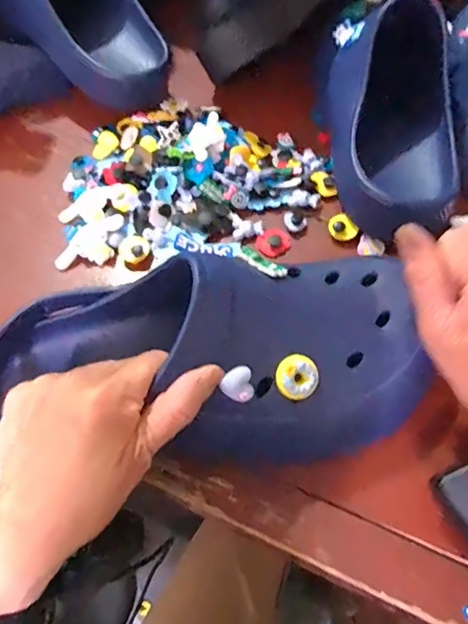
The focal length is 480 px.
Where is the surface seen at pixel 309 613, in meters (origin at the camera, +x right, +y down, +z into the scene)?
(0.086, 0.337, 0.536)

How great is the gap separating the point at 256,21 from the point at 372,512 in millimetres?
429

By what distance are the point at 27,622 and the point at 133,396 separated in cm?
14.7

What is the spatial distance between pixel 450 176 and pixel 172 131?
0.803 ft

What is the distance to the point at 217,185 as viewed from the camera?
0.40m

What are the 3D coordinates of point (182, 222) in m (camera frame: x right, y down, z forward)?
(-0.042, -0.075, 0.399)

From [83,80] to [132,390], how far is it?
1.339 ft

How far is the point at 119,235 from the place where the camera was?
397 millimetres

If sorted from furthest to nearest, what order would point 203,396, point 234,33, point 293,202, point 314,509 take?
point 234,33 → point 293,202 → point 314,509 → point 203,396

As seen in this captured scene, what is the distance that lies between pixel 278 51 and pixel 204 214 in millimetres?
196

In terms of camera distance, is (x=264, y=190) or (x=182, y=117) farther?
(x=182, y=117)

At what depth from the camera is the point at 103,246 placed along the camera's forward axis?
395 mm

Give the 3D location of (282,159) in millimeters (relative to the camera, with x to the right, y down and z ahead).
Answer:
(45, -140, 429)

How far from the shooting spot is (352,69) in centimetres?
39.2

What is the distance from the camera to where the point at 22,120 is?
0.49 meters

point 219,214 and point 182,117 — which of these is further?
point 182,117

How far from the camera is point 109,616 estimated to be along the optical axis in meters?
0.59

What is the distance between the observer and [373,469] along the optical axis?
0.964 feet

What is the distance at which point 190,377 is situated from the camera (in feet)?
0.79

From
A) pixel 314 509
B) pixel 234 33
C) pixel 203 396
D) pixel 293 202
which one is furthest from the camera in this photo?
pixel 234 33

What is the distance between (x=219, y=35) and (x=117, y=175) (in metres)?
0.17

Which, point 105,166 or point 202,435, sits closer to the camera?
point 202,435

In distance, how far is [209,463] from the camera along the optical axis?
30.3 cm
